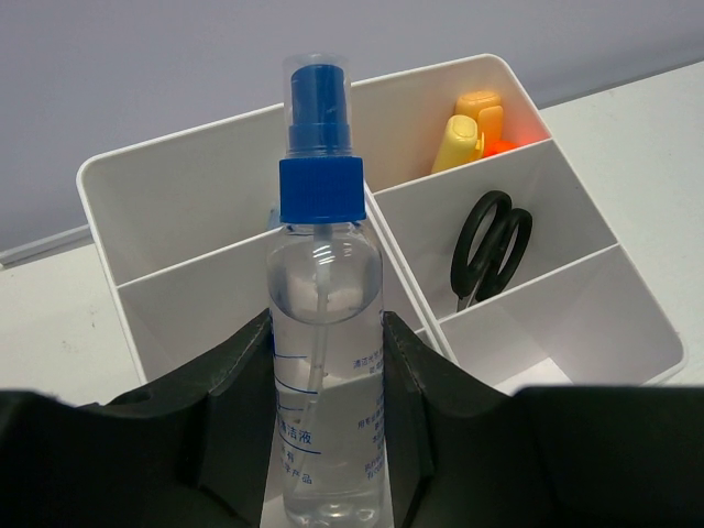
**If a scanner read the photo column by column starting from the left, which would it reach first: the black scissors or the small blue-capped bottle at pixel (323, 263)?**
The small blue-capped bottle

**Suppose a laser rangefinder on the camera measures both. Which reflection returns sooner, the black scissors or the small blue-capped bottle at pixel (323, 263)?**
The small blue-capped bottle

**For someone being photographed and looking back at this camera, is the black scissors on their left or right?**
Left

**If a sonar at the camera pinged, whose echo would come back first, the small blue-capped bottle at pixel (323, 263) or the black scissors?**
The small blue-capped bottle

